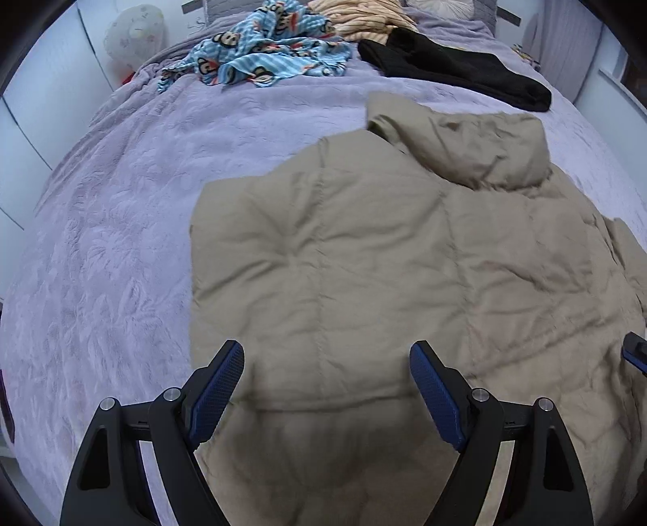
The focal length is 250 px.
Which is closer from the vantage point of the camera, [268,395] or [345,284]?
[268,395]

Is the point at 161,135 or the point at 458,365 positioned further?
the point at 161,135

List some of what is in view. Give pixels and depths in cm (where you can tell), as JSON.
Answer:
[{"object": "beige puffer jacket", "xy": [364, 263], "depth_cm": 15.8}, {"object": "blue monkey-print cloth", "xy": [267, 53]}, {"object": "black garment", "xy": [453, 69]}, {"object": "lilac bed cover", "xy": [113, 243], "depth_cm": 21.2}]

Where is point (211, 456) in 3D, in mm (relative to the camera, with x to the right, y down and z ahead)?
(-78, 122, 123)

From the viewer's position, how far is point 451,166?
0.194 meters

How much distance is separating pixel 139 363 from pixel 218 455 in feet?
0.342

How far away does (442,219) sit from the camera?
0.561 feet

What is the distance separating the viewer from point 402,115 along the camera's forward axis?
0.197 m

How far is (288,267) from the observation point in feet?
0.521

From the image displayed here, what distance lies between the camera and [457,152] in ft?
0.615

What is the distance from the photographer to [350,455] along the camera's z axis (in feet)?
0.392

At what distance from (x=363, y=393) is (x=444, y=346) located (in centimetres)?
5.6

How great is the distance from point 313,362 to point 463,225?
0.481 ft

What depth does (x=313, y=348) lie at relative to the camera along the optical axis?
14.0 cm

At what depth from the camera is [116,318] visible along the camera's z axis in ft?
0.572

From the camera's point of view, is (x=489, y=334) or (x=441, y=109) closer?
(x=489, y=334)

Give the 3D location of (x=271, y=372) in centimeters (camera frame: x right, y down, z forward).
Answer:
(-3.1, 5.6, 13.5)

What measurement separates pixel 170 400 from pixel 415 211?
0.183m
